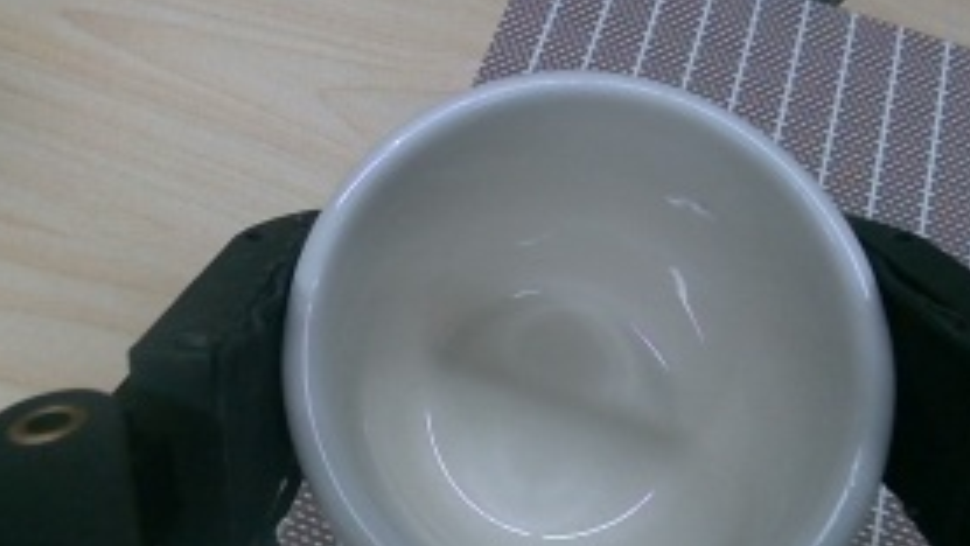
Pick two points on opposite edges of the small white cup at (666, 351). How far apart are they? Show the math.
Actual span ≈ 6.3 cm
Opposite edges: (285, 351), (891, 351)
Span in pixels = 891 - 285 = 606 px
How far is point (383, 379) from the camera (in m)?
0.094
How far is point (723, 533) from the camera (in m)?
0.084
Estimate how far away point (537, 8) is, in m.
0.202
